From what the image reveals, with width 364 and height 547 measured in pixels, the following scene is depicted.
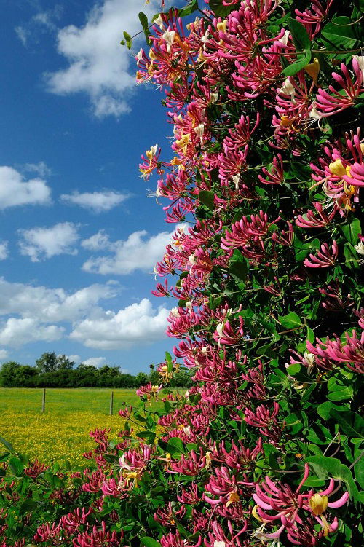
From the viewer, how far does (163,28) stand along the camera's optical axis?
81.3 inches

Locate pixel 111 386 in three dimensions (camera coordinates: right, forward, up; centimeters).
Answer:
(-959, 5866, -1540)

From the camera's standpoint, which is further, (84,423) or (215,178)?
(84,423)

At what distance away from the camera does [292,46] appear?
1.54m

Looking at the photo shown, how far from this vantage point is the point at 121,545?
229 cm

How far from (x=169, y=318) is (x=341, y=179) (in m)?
1.29

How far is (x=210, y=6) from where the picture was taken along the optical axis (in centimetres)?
180

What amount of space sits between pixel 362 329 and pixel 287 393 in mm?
405

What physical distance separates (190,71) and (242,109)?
1.16 feet

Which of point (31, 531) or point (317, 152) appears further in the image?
point (31, 531)

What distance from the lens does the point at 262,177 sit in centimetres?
186

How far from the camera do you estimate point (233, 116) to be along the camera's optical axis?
2043mm

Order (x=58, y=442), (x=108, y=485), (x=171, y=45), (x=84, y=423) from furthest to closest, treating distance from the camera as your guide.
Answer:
1. (x=84, y=423)
2. (x=58, y=442)
3. (x=108, y=485)
4. (x=171, y=45)

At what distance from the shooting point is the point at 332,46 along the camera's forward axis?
1.41m

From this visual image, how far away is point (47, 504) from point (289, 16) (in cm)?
309

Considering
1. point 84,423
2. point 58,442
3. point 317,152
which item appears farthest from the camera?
point 84,423

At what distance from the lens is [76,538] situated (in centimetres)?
247

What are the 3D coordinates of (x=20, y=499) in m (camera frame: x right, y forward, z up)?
(-1.10, 2.92, -1.54)

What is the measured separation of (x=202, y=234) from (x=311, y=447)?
1061mm

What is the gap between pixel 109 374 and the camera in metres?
68.0

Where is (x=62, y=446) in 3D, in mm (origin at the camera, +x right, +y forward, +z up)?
(-3787, 13586, -5456)

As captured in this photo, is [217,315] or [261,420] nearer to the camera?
[261,420]

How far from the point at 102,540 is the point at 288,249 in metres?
1.81
